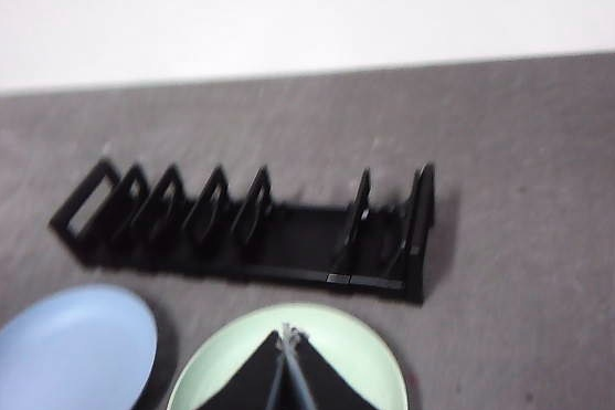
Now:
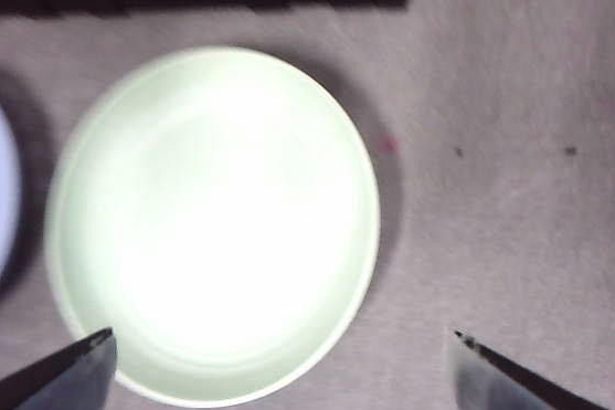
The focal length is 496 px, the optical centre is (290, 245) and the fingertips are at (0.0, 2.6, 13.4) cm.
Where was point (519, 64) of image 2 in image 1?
[492, 344]
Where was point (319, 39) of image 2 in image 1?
[369, 313]
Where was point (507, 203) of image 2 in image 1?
out of view
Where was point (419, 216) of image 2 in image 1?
out of view
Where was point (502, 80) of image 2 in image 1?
[483, 351]
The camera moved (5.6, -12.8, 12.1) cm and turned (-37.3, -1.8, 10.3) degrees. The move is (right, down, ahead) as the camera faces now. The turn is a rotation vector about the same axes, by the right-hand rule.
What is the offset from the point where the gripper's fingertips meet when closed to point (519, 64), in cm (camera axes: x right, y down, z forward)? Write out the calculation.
Same point in image 1: (492, 344)
Lens distortion: small
Corrected for the turn = (492, 344) rotated by (37.3, 1.8, -10.3) degrees = (520, -44)
Shift in y = -44 - 64 = -108 px
Pixels from centre = -44 - 245 = -289 px
Depth = (focal length · move down - pixels from centre · move ahead) / shift = (496 · (-12.8) - (-289) · 12.1) / (-108) = (-6348.8 - (-3496.9)) / (-108) = -2851.9 / (-108) = 26.4 cm
Right of the camera = (x - centre x) · depth / focal length = (519 - 290) · 26.4 / 496 = 12.2 cm
Down from the camera = (y - centre y) · depth / focal length = (64 - 245) · 26.4 / 496 = -9.6 cm
From the fingertips = (right, down, depth) - fingertips = (12.2, -9.6, 26.4) - (0.0, 2.6, 13.4) = (12.2, -12.2, 13.0) cm
Between the fingers? no
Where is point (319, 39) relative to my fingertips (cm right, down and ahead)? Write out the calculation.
Same point in image 1: (369, 313)
Lens distortion: small
Corrected for the turn = (369, 313) rotated by (37.3, 1.8, -10.3) degrees = (378, -55)
Shift in y = -55 - 39 = -94 px
Pixels from centre = -55 - 245 = -300 px
Depth = (focal length · move down - pixels from centre · move ahead) / shift = (496 · (-12.8) - (-300) · 12.1) / (-94) = (-6348.8 - (-3630)) / (-94) = -2718.8 / (-94) = 28.9 cm
Right of the camera = (x - centre x) · depth / focal length = (319 - 290) · 28.9 / 496 = 1.7 cm
Down from the camera = (y - centre y) · depth / focal length = (39 - 245) · 28.9 / 496 = -12.0 cm
From the fingertips = (right, down, depth) - fingertips = (1.7, -12.0, 28.9) - (0.0, 2.6, 13.4) = (1.7, -14.6, 15.5) cm
Between the fingers? no
